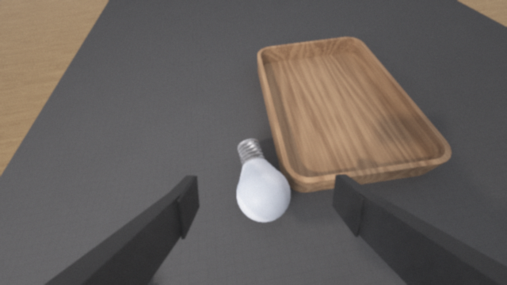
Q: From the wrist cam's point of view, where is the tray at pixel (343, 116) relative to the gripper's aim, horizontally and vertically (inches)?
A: right by 4.5 in and up by 1.3 in
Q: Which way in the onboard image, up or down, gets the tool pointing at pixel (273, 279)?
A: down
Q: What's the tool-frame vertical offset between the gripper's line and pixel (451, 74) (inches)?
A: up by 3.7 in
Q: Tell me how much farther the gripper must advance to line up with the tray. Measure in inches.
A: about 5.4 in
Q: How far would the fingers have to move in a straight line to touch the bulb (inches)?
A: about 1.3 in
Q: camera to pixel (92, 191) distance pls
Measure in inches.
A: about 8.5 in
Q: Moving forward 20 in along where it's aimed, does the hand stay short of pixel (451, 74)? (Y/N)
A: N
